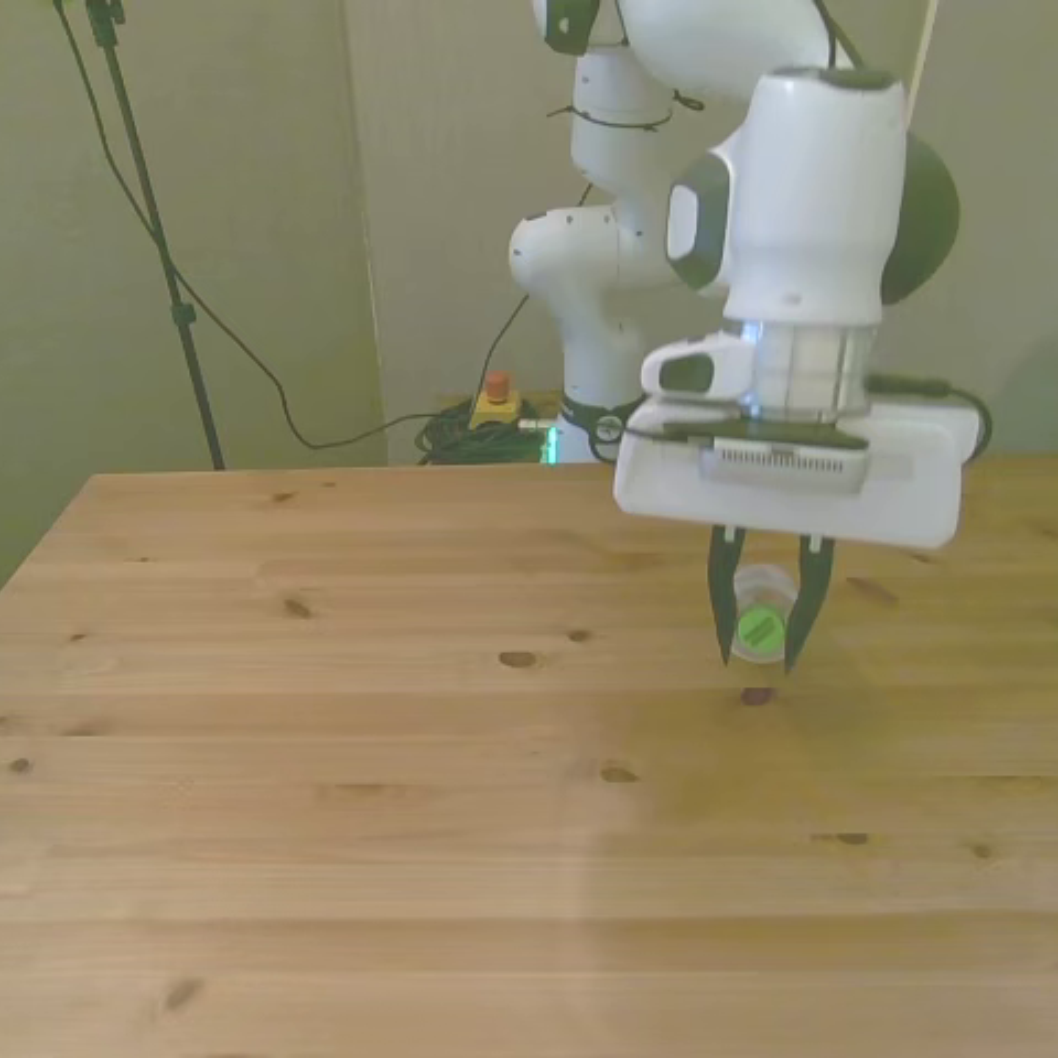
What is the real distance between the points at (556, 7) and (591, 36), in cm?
4.2
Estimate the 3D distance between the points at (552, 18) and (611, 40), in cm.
5.9
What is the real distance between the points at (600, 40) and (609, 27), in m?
0.02
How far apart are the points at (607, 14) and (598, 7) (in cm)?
1.0
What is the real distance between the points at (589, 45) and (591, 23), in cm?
2.3
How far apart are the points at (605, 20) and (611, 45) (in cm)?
2.8
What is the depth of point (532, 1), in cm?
79.4
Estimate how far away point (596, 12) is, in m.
0.77
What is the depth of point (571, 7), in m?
0.76
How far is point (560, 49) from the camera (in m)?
0.81
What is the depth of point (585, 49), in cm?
80.6
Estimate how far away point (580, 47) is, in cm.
80.0
